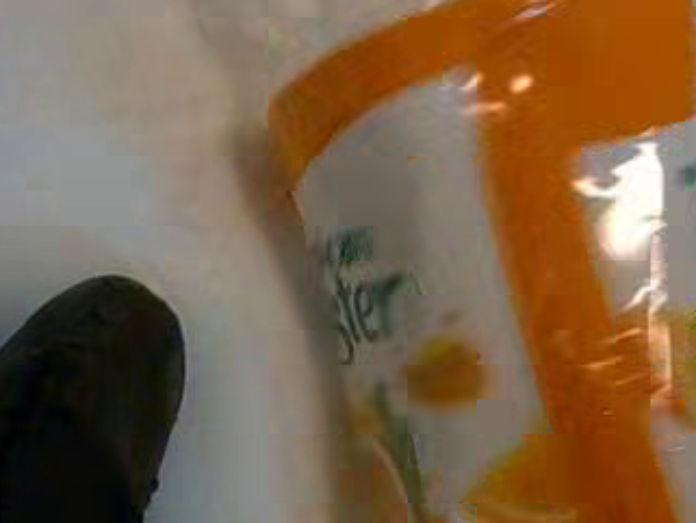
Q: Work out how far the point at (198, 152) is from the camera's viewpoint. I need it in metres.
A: 0.117
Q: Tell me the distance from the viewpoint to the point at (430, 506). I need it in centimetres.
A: 9.1
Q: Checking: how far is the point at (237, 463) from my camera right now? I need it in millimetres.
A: 113
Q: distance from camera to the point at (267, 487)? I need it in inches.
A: 4.5
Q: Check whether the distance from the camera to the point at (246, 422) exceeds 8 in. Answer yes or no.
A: no
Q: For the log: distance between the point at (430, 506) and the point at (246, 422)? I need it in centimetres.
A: 3.2
